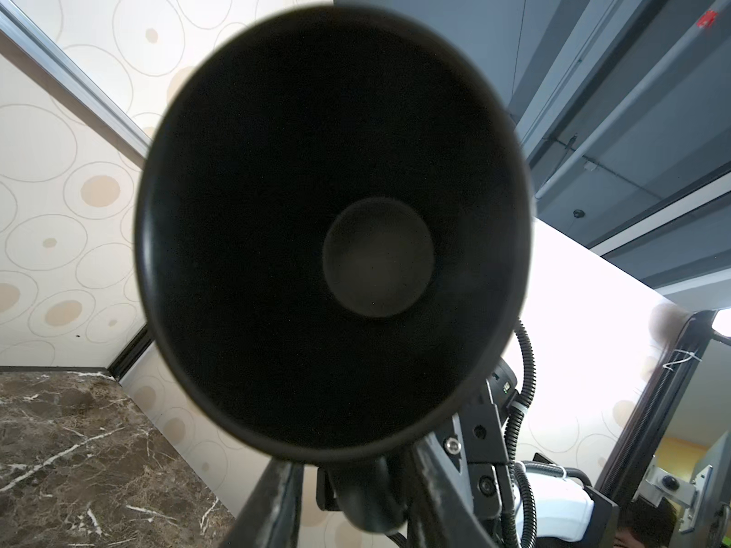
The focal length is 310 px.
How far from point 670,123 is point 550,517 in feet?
9.825

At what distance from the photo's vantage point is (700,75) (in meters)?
1.971

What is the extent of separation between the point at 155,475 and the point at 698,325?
1154 mm

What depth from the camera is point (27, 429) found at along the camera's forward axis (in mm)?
433

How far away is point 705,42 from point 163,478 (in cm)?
310.0

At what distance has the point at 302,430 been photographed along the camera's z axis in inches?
2.78

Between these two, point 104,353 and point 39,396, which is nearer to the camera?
point 39,396

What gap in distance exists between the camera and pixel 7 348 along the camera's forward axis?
51.1 cm

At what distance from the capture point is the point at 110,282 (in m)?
0.613

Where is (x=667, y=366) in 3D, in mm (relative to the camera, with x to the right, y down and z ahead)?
(660, 188, 701)

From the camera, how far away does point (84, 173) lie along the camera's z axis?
1.544 feet

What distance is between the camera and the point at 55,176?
44.0cm

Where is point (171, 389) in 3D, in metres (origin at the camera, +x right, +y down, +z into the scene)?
(-0.485, 0.269, 0.740)

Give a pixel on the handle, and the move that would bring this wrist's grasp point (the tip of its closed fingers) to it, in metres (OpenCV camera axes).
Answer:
(367, 492), offset (0.005, 0.002, -0.015)

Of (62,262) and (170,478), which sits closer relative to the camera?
(62,262)

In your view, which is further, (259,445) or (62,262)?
(62,262)

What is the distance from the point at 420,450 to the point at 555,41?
118.71 inches

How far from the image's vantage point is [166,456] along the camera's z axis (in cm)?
59.4
